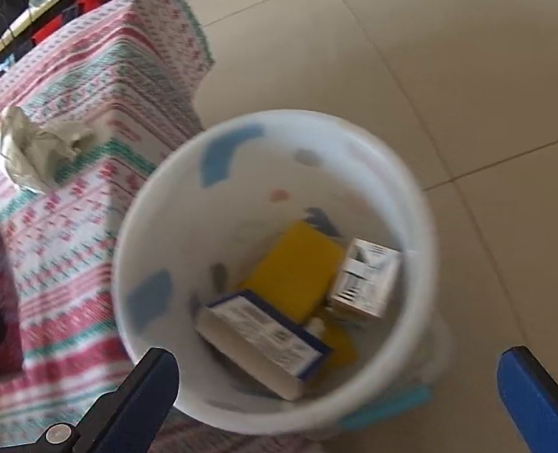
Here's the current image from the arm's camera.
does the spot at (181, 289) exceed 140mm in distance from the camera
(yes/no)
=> Yes.
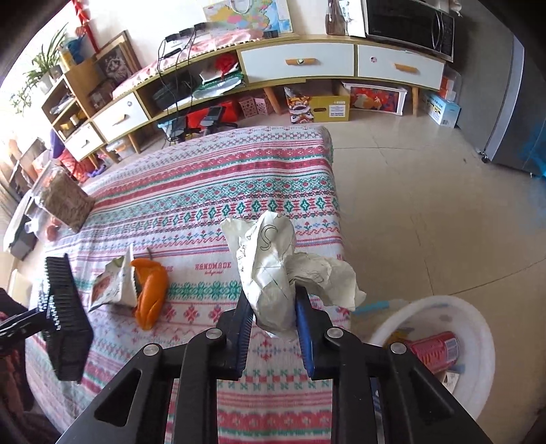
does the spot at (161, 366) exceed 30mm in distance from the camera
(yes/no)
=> Yes.
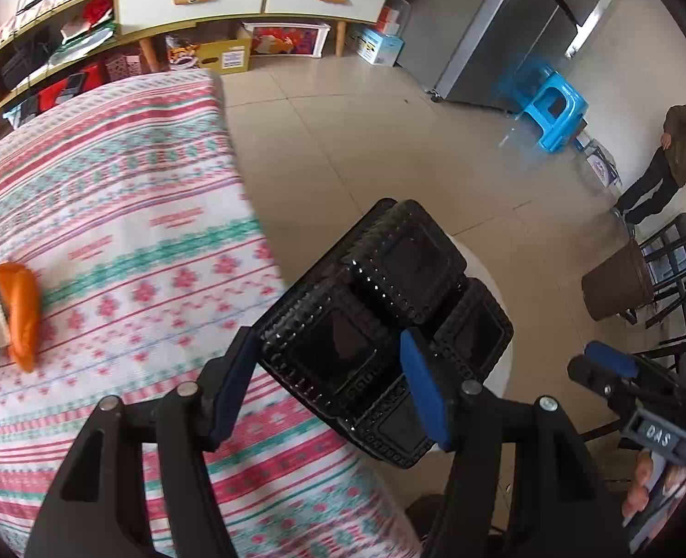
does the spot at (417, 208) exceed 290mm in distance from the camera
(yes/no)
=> No.
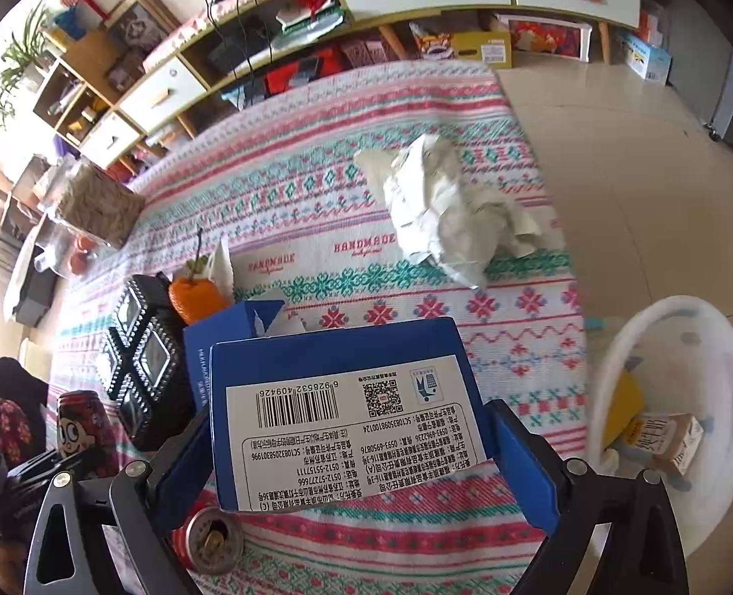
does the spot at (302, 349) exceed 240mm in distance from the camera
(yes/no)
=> No.
